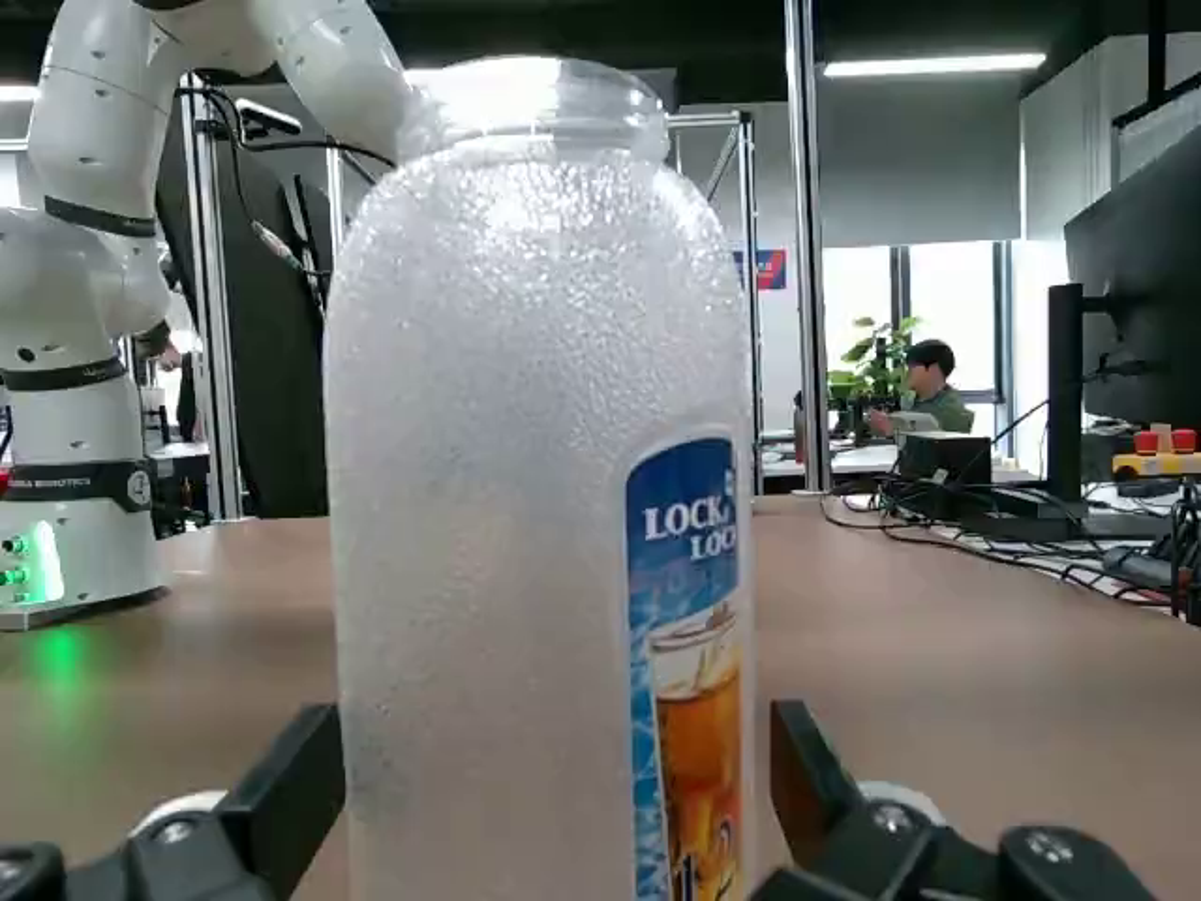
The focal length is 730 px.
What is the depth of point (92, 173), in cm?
69.1
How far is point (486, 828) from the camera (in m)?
0.121
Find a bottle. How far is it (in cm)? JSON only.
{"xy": [539, 351], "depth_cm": 11.6}
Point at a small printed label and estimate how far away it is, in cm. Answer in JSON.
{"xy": [682, 492], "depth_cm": 12.5}
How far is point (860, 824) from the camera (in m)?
0.095
